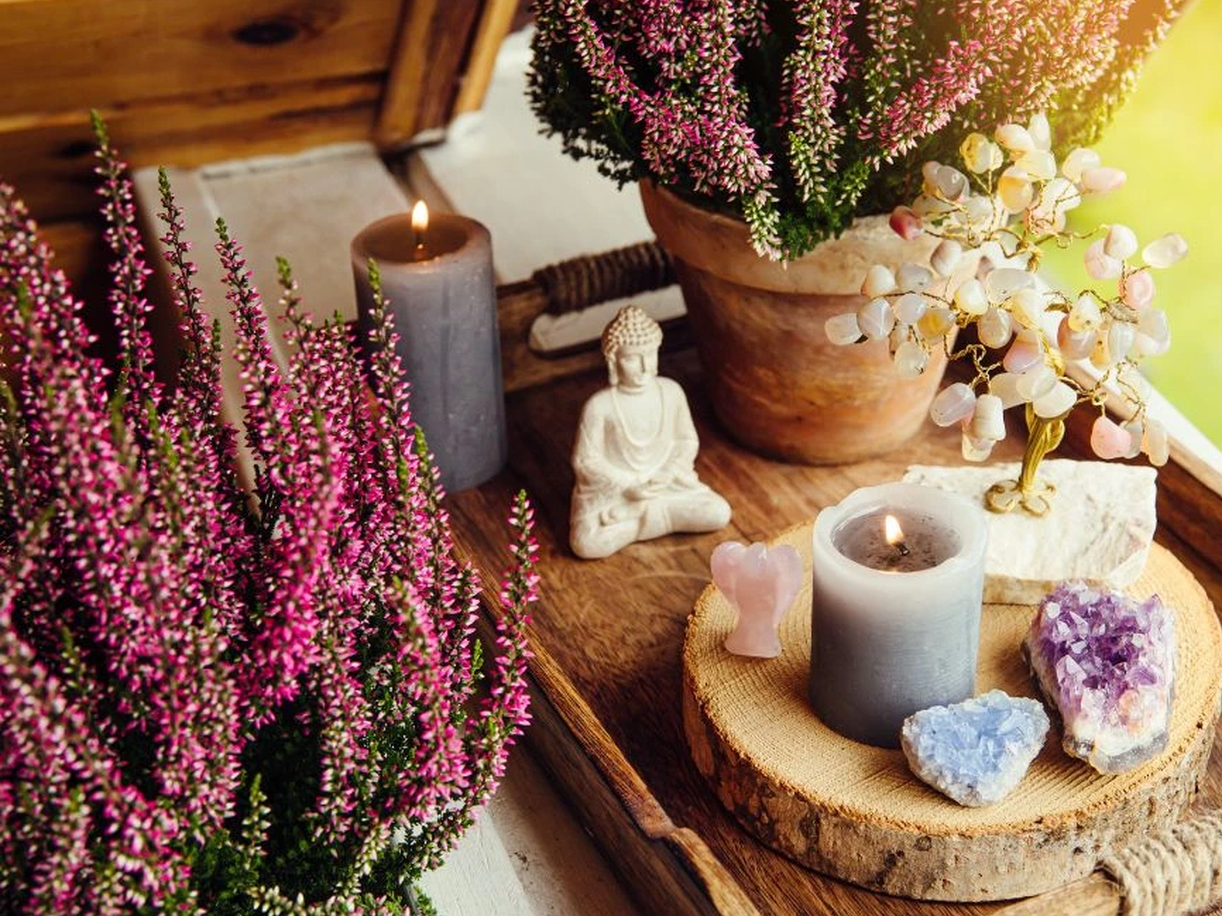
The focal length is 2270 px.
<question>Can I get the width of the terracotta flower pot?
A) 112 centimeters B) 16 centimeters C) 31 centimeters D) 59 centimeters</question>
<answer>B</answer>
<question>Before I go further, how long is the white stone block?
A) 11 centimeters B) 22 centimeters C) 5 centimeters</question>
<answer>A</answer>
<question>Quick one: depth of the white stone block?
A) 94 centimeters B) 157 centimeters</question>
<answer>A</answer>
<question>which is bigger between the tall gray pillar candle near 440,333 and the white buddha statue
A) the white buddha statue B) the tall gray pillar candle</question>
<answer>B</answer>
